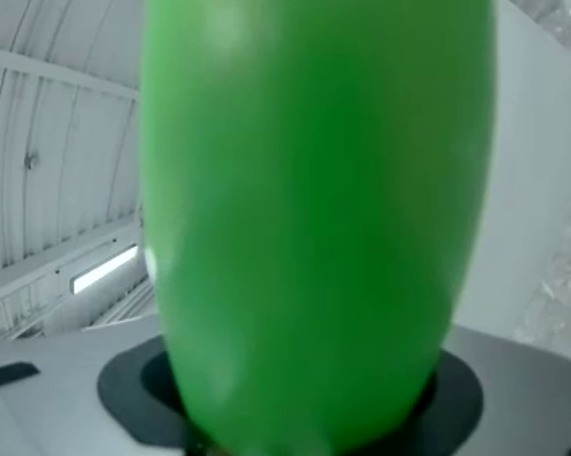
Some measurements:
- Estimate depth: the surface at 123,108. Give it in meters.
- about 2.272 meters
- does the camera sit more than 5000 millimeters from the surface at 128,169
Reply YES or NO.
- NO
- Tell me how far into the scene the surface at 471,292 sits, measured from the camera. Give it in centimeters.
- about 60.4 centimeters
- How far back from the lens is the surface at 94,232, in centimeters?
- about 267.3 centimeters
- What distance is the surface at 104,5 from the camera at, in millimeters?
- about 1252 millimeters
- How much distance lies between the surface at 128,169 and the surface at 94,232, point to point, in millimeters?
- about 942 millimeters
